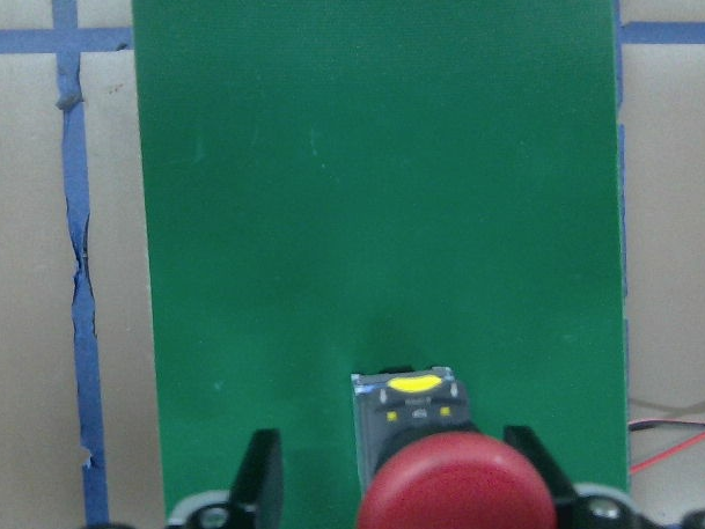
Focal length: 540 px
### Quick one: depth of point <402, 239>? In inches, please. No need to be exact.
7 in

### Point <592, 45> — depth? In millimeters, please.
170 mm

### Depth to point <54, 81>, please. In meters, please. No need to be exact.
0.23 m

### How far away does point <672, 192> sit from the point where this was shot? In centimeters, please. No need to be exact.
25 cm

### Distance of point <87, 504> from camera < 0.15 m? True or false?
false

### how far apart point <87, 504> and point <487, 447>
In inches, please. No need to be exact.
8 in

